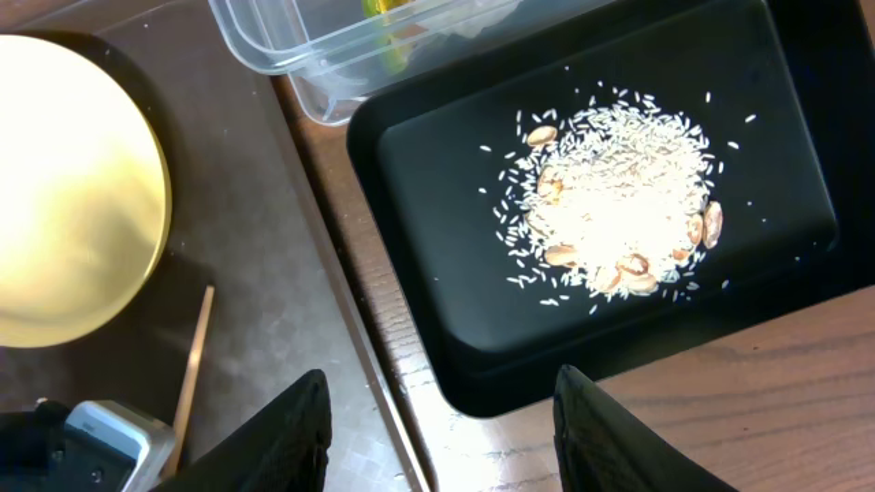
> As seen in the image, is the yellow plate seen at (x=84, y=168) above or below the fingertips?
above
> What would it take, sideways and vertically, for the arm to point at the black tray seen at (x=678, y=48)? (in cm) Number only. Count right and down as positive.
(14.6, -6.8)
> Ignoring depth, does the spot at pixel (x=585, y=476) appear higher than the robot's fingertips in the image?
no
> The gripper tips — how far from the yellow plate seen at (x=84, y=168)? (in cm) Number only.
29.9
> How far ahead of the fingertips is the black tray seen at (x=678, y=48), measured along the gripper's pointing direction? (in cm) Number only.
21.8
